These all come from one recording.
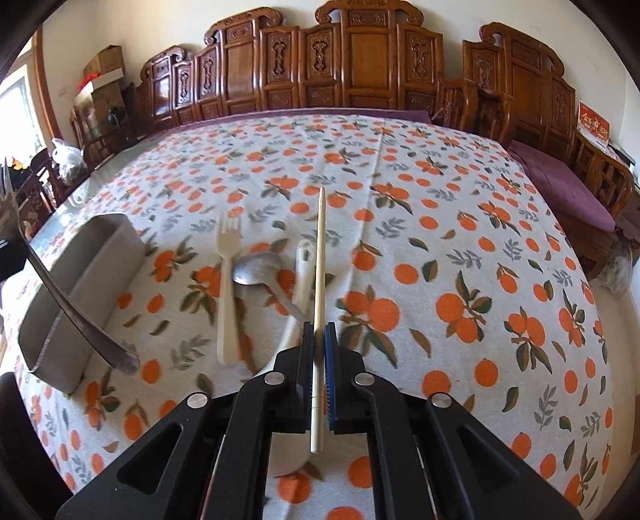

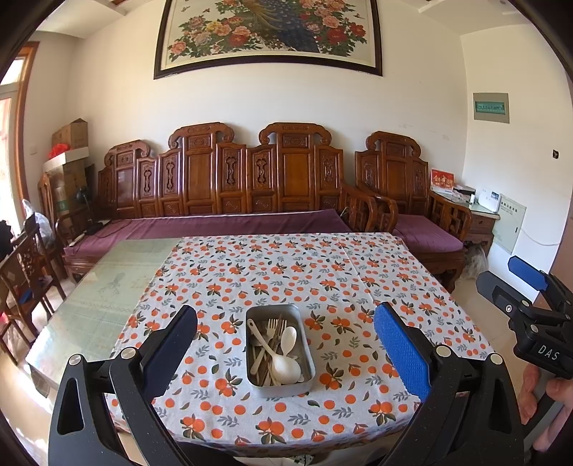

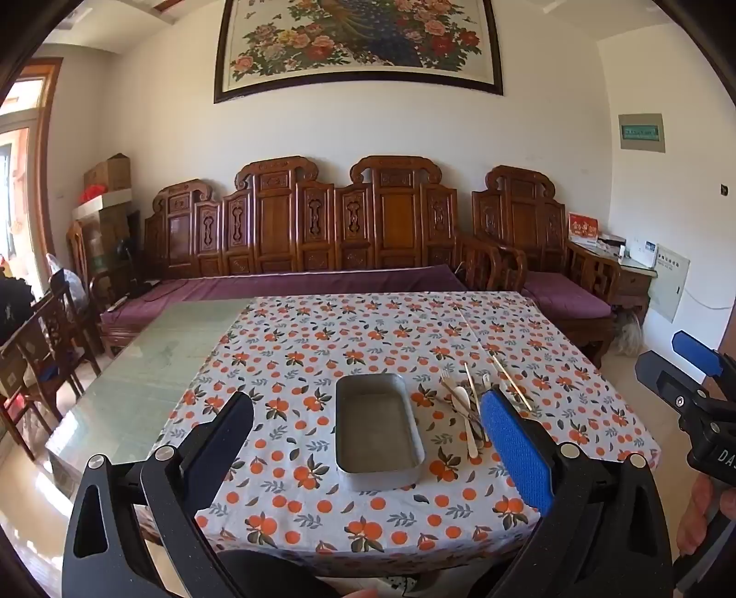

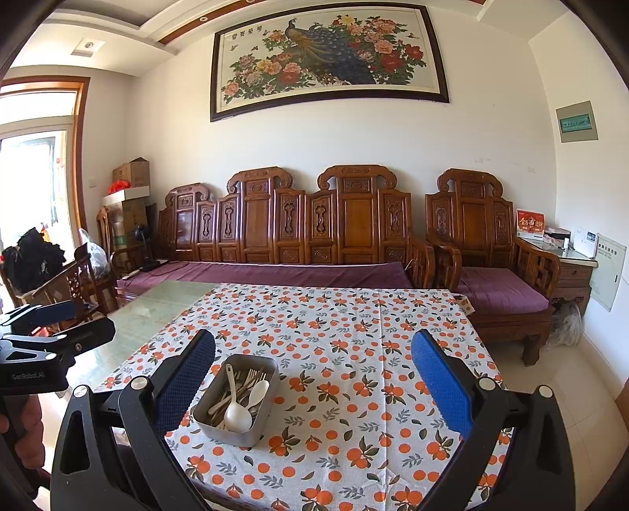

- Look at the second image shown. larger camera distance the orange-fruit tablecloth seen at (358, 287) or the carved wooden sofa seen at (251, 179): carved wooden sofa
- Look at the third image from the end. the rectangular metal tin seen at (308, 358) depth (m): 0.389
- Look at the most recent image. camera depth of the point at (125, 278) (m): 1.443
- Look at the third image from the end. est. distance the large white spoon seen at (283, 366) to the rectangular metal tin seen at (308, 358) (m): 0.052
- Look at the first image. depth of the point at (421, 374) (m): 0.141
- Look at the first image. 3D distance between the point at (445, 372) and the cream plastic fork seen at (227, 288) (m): 0.176
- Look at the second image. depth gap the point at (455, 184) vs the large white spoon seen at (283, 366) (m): 1.215
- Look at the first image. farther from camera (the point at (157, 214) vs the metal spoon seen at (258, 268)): point at (157, 214)
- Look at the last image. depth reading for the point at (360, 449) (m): 0.321
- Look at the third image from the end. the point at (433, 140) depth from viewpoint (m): 1.501
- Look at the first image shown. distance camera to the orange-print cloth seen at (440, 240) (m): 0.218
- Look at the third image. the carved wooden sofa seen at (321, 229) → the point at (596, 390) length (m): 1.484
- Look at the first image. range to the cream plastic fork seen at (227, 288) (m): 0.191
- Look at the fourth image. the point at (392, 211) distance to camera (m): 1.484
